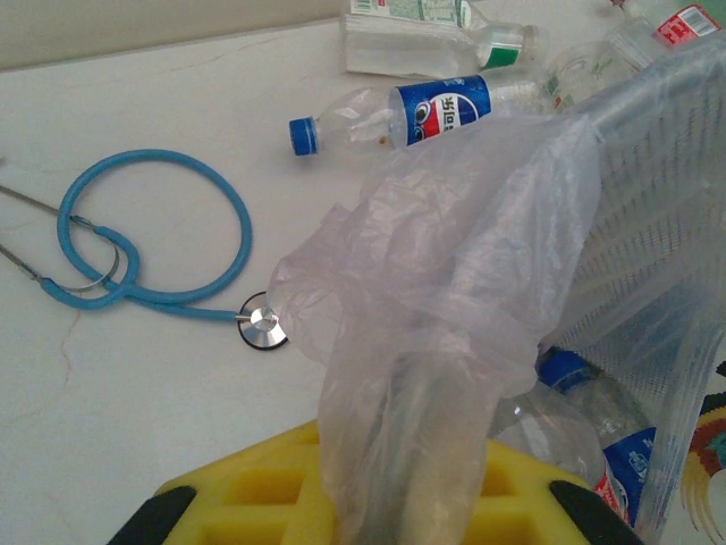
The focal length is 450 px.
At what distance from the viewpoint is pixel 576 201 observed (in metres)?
0.090

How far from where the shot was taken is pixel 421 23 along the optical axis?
1.328 feet

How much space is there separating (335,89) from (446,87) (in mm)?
120

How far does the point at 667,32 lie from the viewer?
0.435 meters

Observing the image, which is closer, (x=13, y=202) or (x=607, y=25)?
(x=13, y=202)

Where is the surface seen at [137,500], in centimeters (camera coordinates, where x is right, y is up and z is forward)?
(-15.3, -15.5, 30.0)

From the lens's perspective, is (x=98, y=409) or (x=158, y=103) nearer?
(x=98, y=409)

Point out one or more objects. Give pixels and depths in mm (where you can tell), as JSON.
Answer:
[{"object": "Pepsi bottle", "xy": [437, 108], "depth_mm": 371}, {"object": "blue stethoscope", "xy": [160, 243], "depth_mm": 368}, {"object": "blue-capped bottle", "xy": [614, 416]}, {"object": "thin plastic liner", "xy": [454, 285], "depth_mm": 80}]

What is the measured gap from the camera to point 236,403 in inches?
12.89

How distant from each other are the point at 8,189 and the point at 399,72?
0.368m

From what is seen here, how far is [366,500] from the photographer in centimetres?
6.5

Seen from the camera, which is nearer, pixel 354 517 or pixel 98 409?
pixel 354 517

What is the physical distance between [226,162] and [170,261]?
0.103 metres

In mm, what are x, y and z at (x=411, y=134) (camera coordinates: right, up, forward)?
(40, 115, 374)

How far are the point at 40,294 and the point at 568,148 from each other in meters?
0.392

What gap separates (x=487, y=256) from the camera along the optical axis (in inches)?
3.25

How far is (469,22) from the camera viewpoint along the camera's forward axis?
0.416m

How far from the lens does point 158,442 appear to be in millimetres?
314
